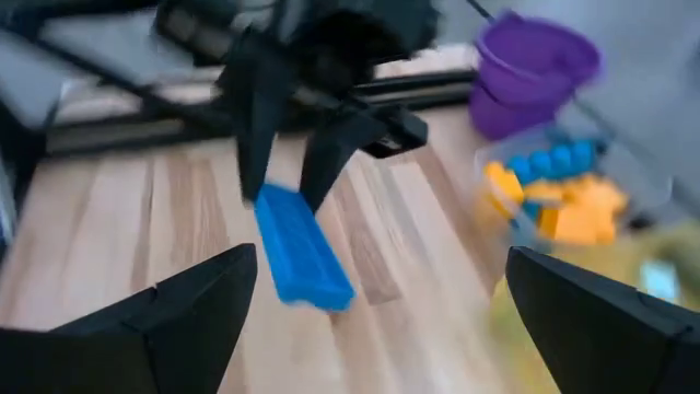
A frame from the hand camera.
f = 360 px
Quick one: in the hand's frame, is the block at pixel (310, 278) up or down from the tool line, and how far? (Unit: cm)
Down 2.4 cm.
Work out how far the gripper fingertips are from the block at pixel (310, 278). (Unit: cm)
~4.6 cm.
